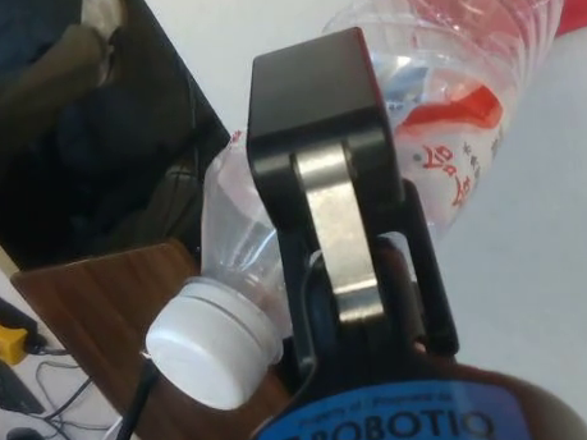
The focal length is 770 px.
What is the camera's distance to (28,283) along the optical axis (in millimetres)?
1062

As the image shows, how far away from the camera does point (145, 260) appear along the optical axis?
0.877 meters

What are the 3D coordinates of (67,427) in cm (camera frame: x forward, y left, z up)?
(138.4, 41.2, -37.8)

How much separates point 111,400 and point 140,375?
13.5 centimetres

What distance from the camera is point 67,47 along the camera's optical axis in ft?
5.401

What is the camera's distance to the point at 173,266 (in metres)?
0.857

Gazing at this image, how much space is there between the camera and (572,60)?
1.518 ft

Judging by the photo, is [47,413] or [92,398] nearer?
[92,398]

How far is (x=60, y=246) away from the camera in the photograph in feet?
6.111

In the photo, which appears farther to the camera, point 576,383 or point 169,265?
point 169,265

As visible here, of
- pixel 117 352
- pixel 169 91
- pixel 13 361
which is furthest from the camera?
pixel 169 91

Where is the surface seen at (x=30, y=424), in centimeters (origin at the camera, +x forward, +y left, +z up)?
(147.2, 51.0, -39.5)

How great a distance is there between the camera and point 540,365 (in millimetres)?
620

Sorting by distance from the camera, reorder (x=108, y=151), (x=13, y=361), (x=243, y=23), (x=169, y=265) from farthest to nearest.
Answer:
(x=108, y=151)
(x=13, y=361)
(x=169, y=265)
(x=243, y=23)

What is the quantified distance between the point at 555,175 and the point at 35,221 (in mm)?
1576

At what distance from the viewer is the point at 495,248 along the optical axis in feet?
1.877

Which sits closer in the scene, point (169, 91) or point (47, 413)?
point (47, 413)

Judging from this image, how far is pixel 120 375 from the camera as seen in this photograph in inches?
43.18

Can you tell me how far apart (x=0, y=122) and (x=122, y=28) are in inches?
13.42

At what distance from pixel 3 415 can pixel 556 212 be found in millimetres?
1310

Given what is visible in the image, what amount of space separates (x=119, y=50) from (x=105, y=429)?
841 mm

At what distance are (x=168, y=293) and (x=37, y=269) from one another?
24.0 cm

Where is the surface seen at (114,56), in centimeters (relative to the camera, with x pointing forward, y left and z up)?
(172.8, 39.5, 35.9)
